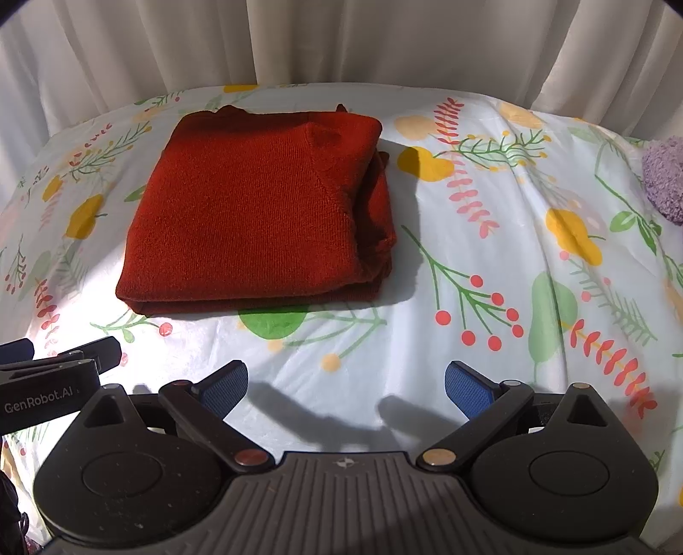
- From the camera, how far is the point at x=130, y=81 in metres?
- Approximately 0.429 m.
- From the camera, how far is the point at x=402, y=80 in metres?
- Approximately 0.474 m.
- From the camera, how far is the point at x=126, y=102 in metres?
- Approximately 0.466 m.
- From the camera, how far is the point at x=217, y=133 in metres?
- Approximately 0.296 m.
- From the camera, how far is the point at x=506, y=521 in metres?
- Approximately 0.037 m.
